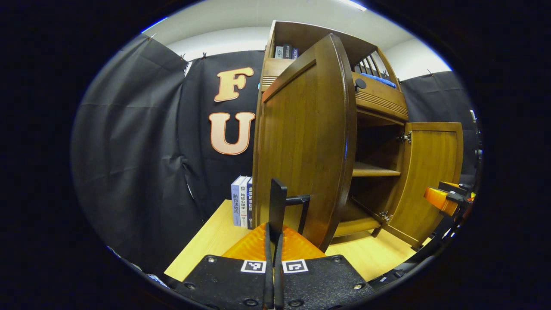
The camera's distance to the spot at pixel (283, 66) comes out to twenty-eight centimetres.
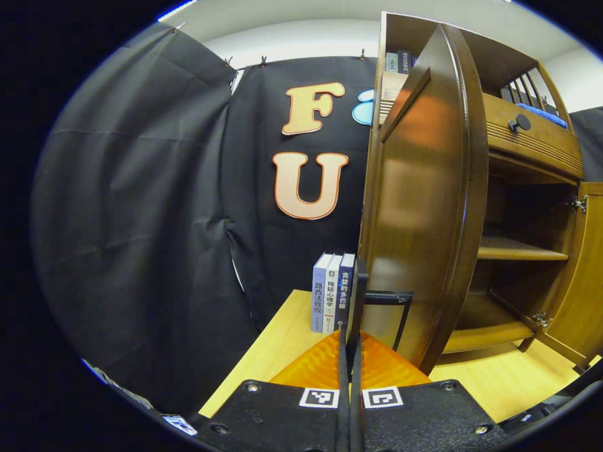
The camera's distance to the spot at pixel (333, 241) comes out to eighty-two centimetres.
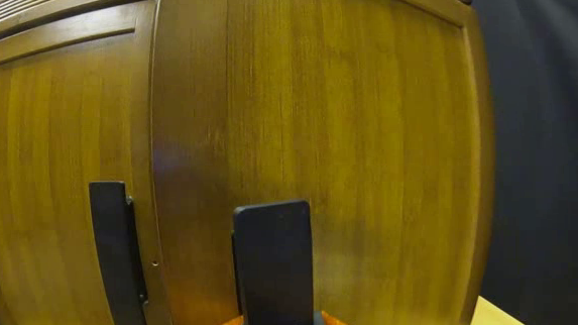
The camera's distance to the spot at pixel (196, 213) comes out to fourteen centimetres.
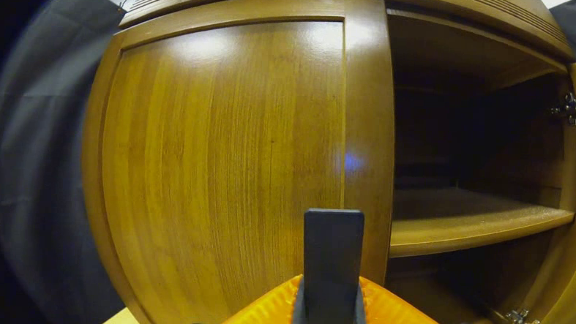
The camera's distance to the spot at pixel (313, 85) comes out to fifteen centimetres.
